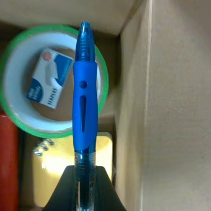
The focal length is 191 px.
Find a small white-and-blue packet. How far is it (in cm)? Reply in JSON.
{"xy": [48, 87], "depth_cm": 18.5}
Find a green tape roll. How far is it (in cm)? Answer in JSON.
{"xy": [14, 102], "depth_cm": 16.1}
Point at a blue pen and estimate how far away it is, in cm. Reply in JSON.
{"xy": [83, 100], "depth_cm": 8.5}
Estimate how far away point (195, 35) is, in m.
0.104
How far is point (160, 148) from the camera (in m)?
0.106
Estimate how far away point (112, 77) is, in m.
0.197
